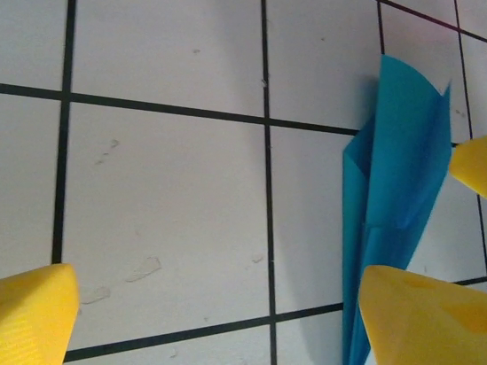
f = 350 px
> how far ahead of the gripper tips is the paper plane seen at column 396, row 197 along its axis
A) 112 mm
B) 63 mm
A
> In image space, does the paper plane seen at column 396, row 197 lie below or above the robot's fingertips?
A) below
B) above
B
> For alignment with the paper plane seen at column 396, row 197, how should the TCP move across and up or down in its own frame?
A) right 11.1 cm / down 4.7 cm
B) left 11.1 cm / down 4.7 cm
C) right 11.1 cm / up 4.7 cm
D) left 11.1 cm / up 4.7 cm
A
